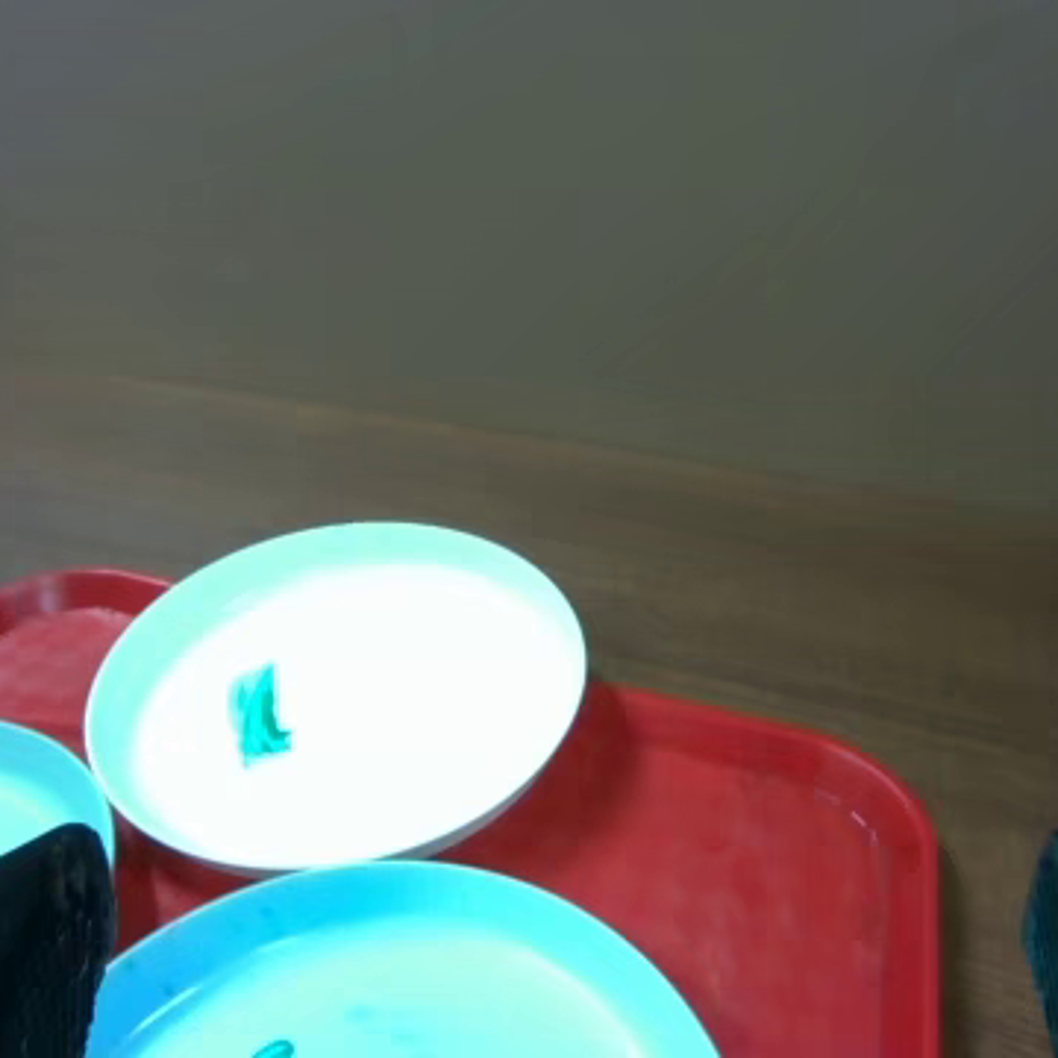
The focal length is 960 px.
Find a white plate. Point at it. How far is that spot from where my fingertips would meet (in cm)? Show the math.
Where the fingertips would meet: at (568, 875), depth ~ 9.5 cm
White plate: at (401, 692), depth ~ 39.1 cm
Forward = object depth - fingertip depth = 39.1 - 9.5 = 29.6 cm
Right of the fingertips ~ -6.9 cm
Down from the fingertips ~ 3.3 cm
Straight-line distance = sqrt(forward**2 + right**2 + down**2) = sqrt(29.6**2 + (-6.9)**2 + 3.3**2) = 30.6 cm
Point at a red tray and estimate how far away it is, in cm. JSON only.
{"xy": [783, 839], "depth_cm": 33.5}
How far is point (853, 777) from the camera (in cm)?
35.0
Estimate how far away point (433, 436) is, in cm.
65.4
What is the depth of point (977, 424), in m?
0.570
